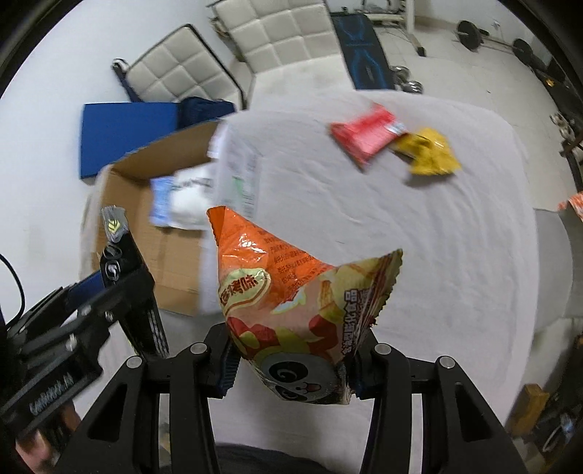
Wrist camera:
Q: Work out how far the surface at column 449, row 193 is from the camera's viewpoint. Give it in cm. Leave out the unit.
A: 25.0
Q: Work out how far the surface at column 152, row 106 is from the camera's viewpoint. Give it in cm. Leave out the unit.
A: 65.3
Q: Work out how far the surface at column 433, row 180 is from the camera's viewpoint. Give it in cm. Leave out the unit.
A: 26.0
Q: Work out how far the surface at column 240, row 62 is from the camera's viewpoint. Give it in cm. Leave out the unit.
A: 72.7
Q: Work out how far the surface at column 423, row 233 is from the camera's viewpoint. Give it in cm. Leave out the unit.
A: 26.0
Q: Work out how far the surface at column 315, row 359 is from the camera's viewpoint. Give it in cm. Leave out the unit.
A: 7.0
